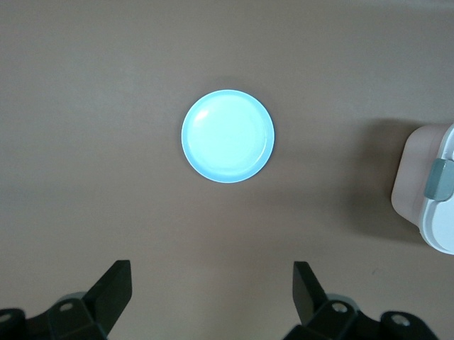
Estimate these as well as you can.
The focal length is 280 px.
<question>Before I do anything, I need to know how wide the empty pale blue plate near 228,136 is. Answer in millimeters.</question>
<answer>187 millimeters.</answer>
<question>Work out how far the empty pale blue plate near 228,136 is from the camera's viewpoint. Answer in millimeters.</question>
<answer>565 millimeters.</answer>
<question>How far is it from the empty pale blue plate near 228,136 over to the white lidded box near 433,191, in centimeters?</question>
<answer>36.7 centimeters.</answer>
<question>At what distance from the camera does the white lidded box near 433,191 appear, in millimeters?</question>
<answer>430 millimeters.</answer>
